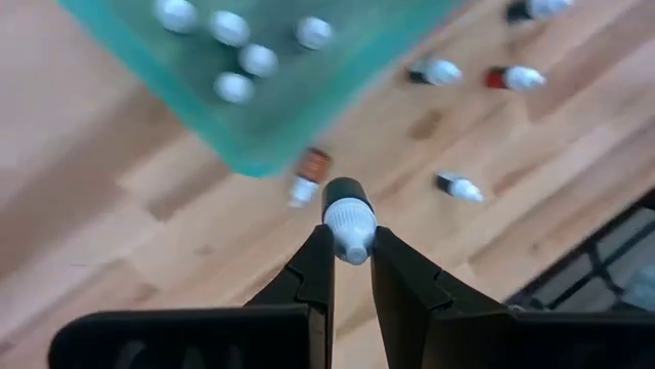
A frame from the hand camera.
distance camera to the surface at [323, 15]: 234 mm.
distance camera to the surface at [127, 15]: 200 mm.
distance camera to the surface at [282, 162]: 260 mm.
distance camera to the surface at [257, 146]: 250 mm.
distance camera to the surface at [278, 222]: 275 mm.
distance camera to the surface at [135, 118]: 220 mm.
